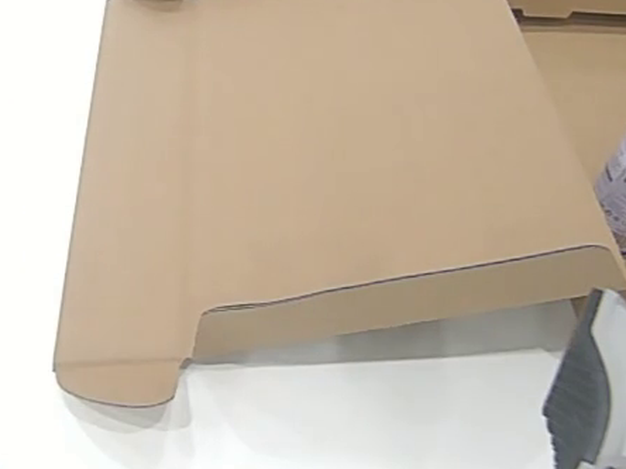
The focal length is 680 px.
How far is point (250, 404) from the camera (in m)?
0.324
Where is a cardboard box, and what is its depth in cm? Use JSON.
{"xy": [322, 142], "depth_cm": 38.3}
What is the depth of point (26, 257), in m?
0.369
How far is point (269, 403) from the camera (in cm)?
32.5
